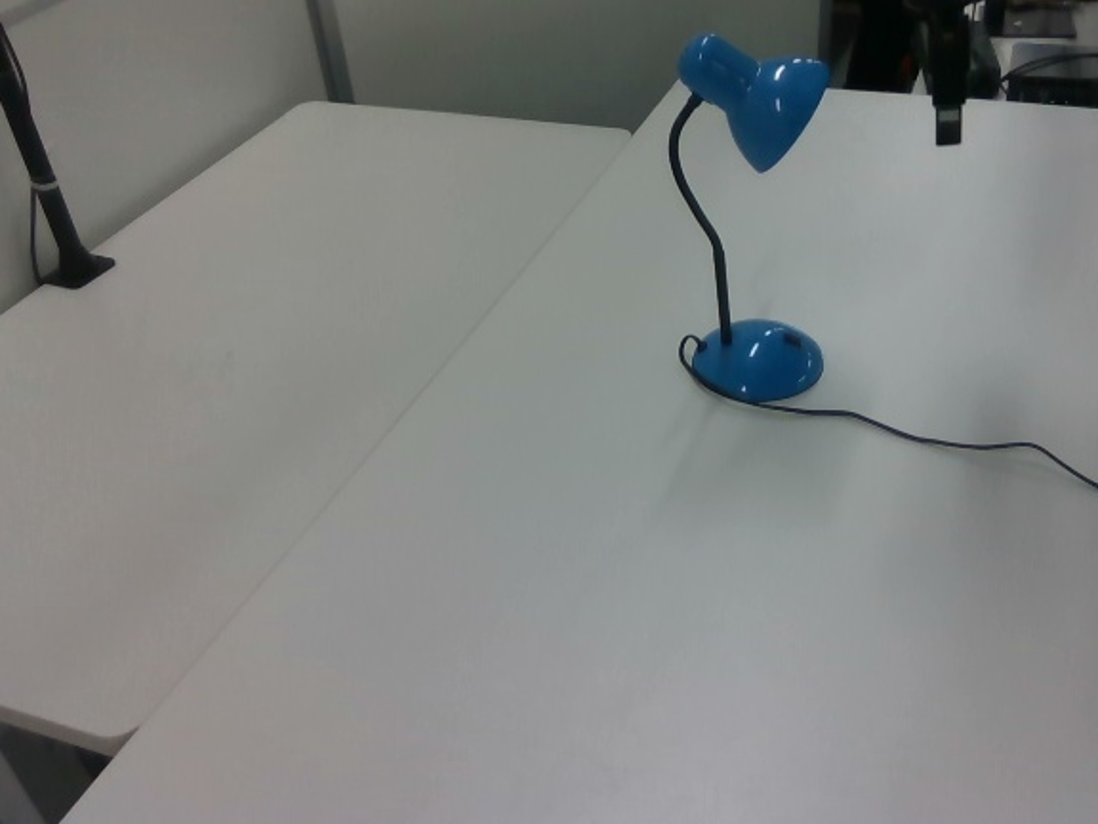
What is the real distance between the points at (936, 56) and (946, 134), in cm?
7.8
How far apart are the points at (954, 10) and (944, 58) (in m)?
0.043
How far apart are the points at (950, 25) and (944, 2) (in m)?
0.020
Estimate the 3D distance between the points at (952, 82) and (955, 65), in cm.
12.8
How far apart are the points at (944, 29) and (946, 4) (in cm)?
2.1
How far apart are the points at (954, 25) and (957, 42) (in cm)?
3.0
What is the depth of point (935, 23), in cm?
96.9
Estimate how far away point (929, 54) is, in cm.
99.1
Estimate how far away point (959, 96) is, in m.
0.962
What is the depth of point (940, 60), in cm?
95.2
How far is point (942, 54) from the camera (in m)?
0.950
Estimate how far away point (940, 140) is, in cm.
100.6
